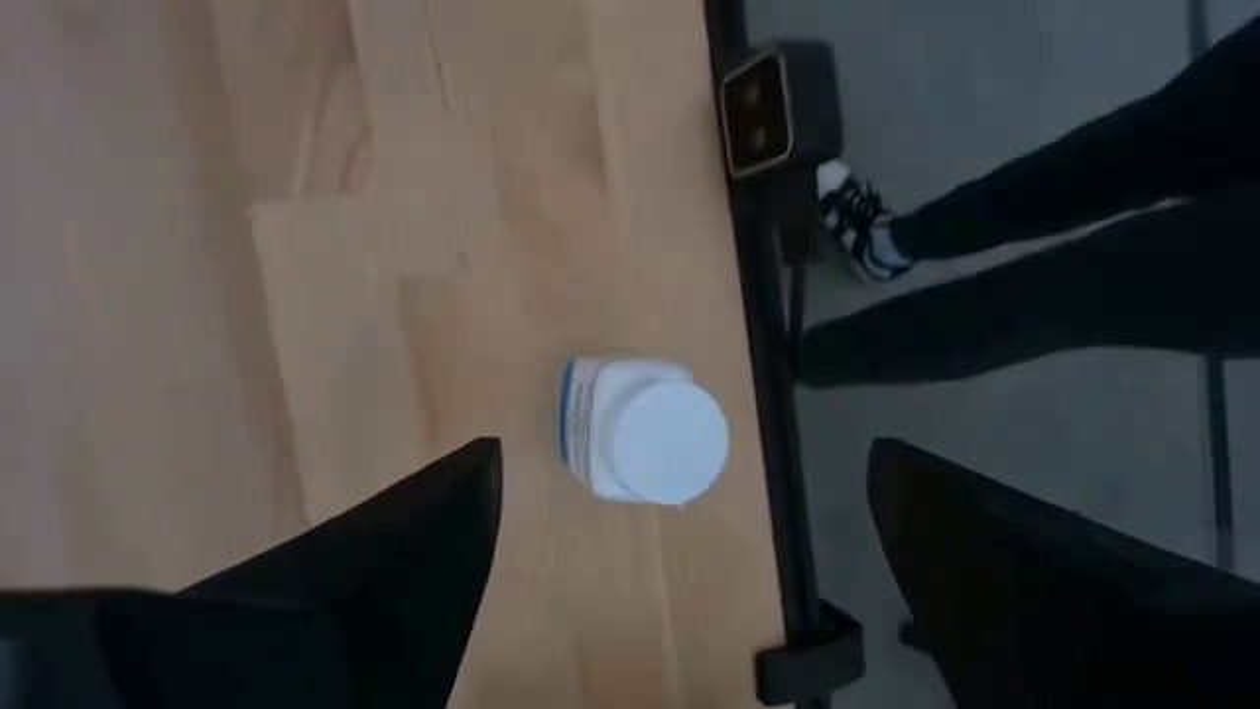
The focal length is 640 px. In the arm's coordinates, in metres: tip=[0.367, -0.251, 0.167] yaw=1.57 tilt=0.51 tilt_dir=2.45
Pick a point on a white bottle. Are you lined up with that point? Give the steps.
White bottle: pixel (640, 428)
Spot straight below the gripper: (525, 422)
Error right in the picture ~ 0.022 m
Error up in the picture ~ 0.002 m
Picture right, in the arm's axes = (cos(yaw), sin(yaw)) = (cos(1.57), sin(1.57)) = (0.001, 1.000)
Picture up, in the arm's axes = (-sin(yaw), cos(yaw)) = (-1.000, 0.001)
Move = error right * picture right + error up * picture up = 0.022 * (0.001, 1.000) + 0.002 * (-1.000, 0.001) = (-0.002, 0.022) m
New position = tip + move = (0.367, -0.251) + (-0.002, 0.022) = (0.365, -0.229) m
Distance to move = sqrt((-0.002)**2 + 0.022**2) = 0.022 m
Lined up (within 0.02 m)? 0.022 >= 0.02, so no
